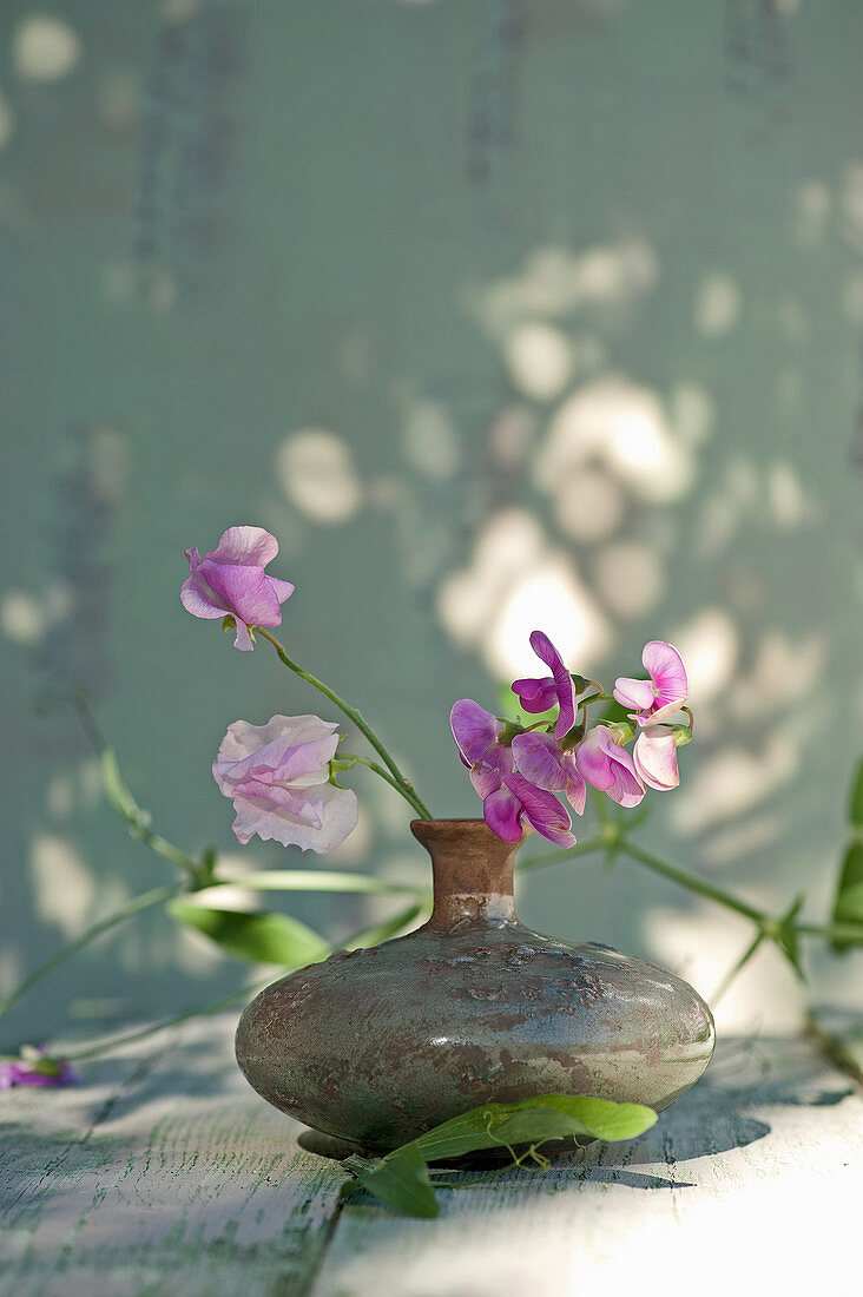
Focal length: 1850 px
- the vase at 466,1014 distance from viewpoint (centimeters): 44
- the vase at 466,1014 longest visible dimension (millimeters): 112
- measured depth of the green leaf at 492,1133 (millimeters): 427
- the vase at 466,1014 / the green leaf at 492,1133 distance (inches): 1
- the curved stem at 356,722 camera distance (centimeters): 45
